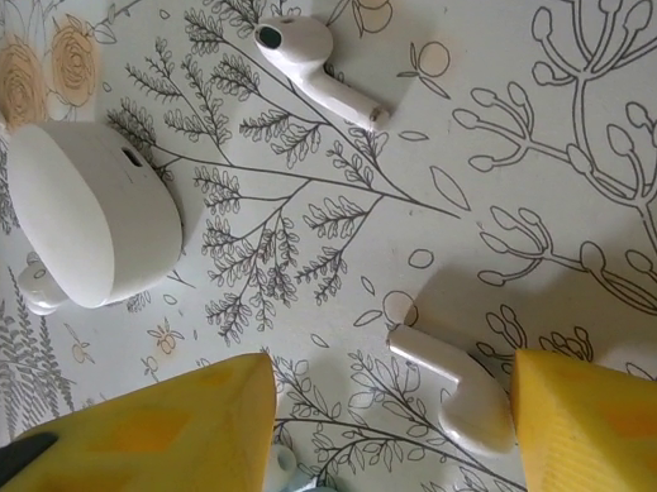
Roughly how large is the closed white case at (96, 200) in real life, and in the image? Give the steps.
Actual size ~ 5.4 cm
Endpoints: (50, 121), (147, 287)
Size in the image = sqrt((147 - 50)**2 + (287 - 121)**2) = 192 px
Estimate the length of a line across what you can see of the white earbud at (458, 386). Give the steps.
Actual size ~ 2.9 cm
Endpoints: (422, 331), (503, 454)
Size in the image = sqrt((503 - 422)**2 + (454 - 331)**2) = 147 px
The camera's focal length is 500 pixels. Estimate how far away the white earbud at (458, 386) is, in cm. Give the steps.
Distance = focal length * actual size / size in the image = 500 * 2.9 / 147 = 9.9 cm
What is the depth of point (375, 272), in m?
0.114
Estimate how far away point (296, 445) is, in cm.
13.8
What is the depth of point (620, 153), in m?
0.083
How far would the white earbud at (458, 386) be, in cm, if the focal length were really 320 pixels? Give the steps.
Distance = focal length * actual size / size in the image = 320 * 2.9 / 147 = 6.3 cm
